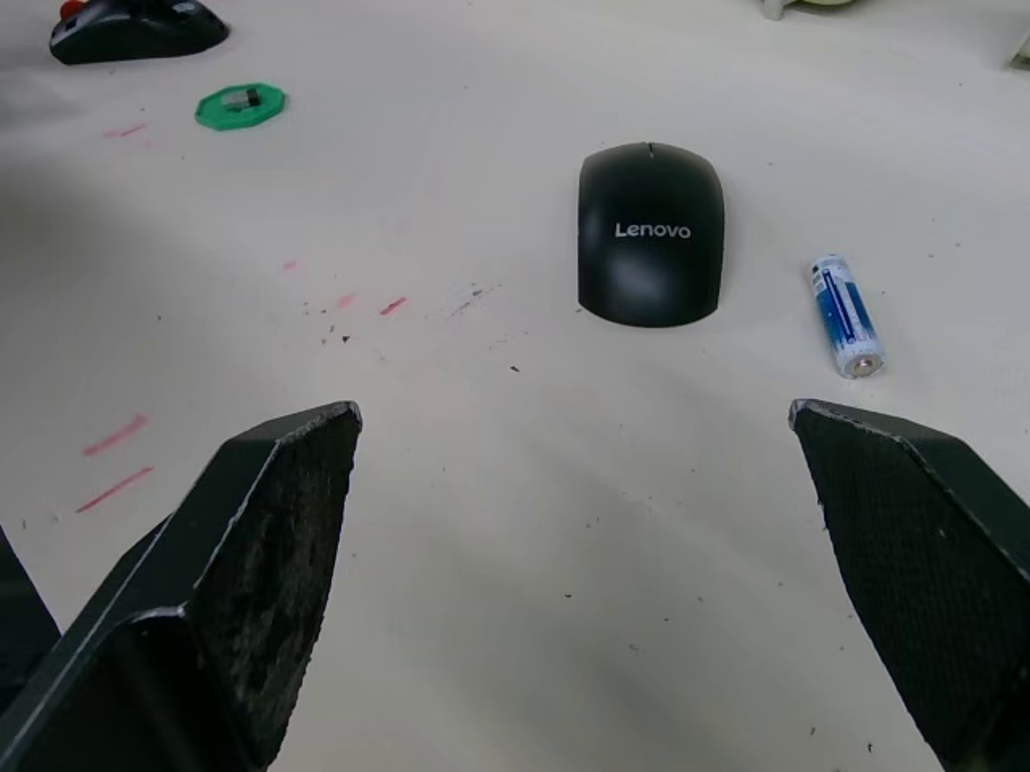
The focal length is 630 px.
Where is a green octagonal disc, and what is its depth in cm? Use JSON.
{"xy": [245, 105], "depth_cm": 34.3}
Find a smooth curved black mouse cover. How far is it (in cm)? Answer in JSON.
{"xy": [652, 216], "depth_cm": 22.1}
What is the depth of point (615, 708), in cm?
13.2
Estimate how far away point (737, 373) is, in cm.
20.0
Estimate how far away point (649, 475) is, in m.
0.177
